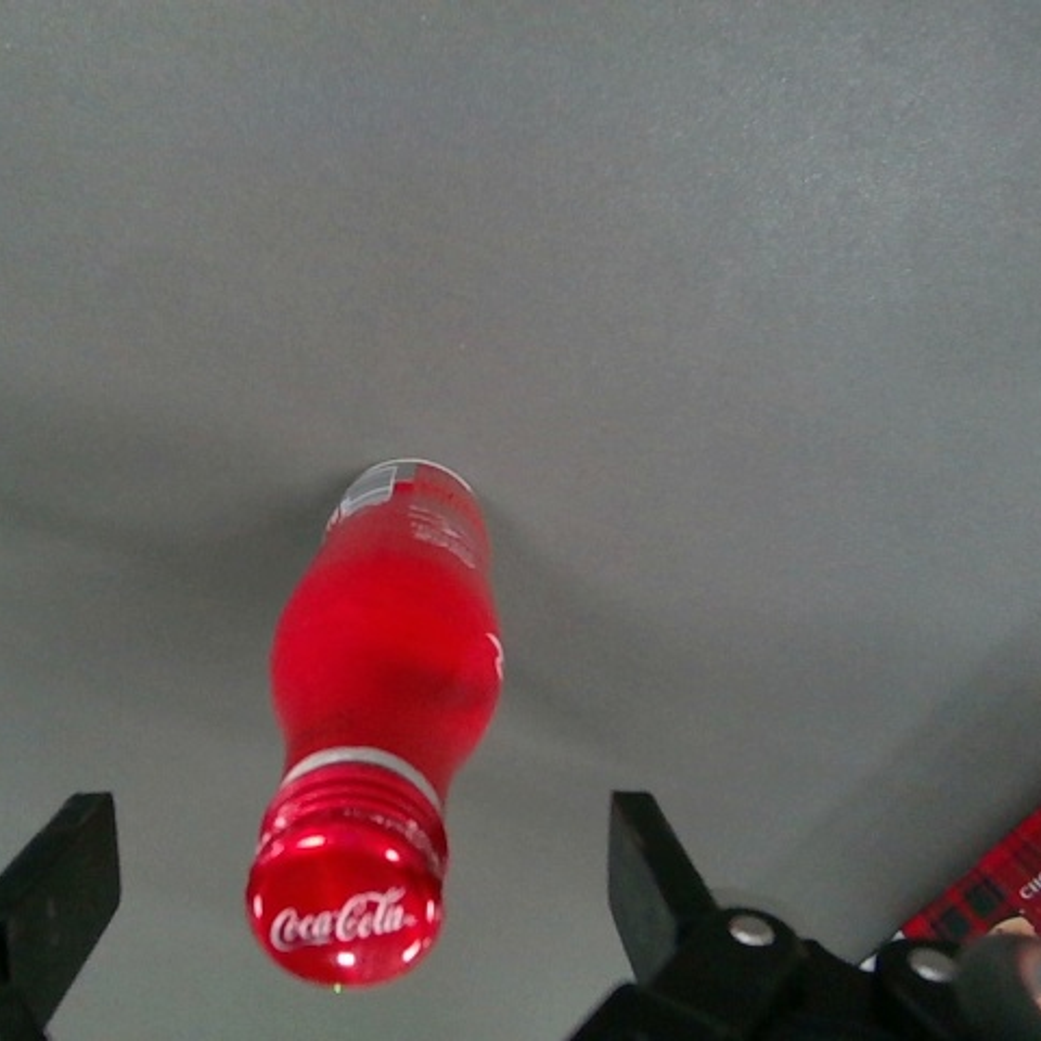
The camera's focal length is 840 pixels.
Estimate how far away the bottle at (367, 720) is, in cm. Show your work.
Actual size ≈ 4.2 cm
Edge pixels: (275, 698), (473, 747)
Size in the image = sqrt((473 - 275)^2 + (747 - 698)^2) = 204 px
Distance from the camera = focal length * actual size / size in the image = 840 * 4.2 / 204 = 17.3 cm
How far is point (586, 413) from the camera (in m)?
0.283
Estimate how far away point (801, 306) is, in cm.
27.2
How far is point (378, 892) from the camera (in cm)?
11.7
